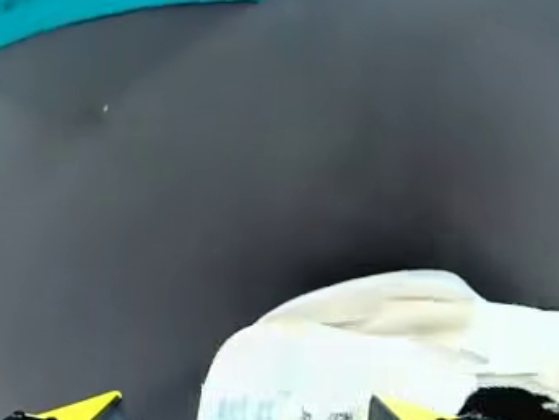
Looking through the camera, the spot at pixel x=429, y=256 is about 19.3 centimeters away.
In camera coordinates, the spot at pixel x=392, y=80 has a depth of 20.6 centimeters.
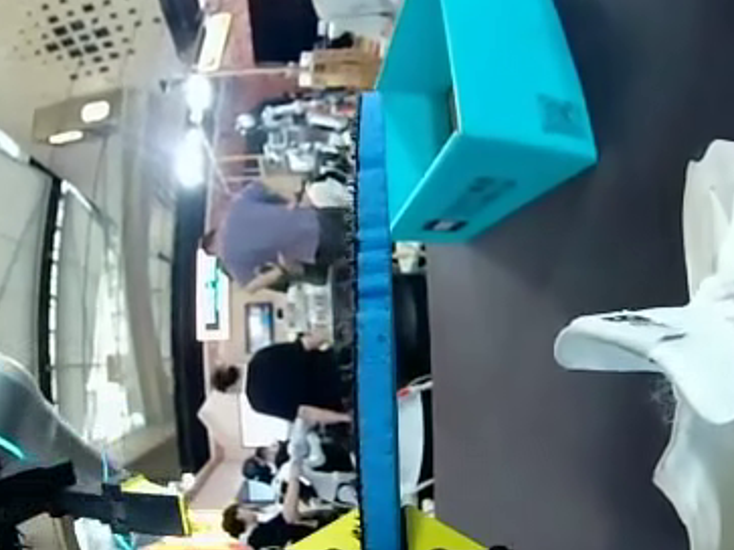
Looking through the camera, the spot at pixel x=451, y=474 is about 74.0 centimeters away.
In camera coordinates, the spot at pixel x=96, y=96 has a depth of 510.4 centimeters.
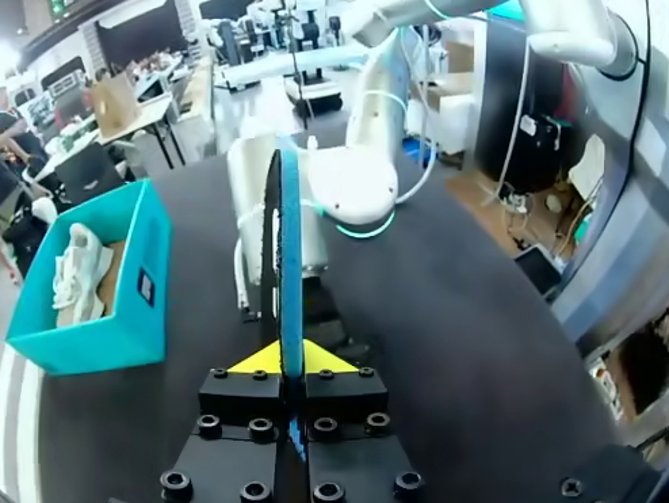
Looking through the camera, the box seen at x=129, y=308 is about 32.3 centimeters away.
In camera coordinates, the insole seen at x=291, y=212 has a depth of 9.1 centimeters.
